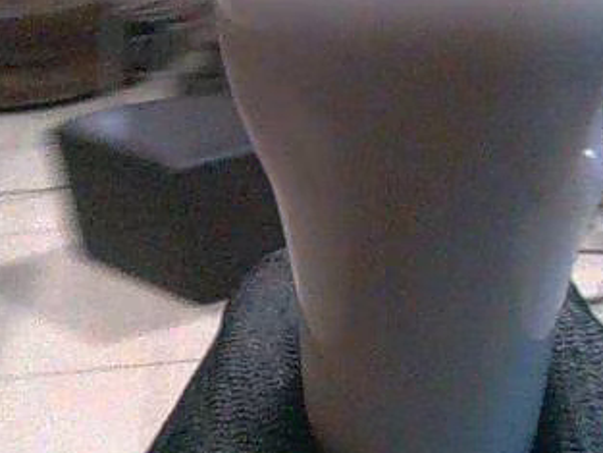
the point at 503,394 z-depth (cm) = 5.6
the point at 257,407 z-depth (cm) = 6.5
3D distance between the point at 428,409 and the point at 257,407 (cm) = 1.5
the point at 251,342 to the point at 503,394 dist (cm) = 2.4
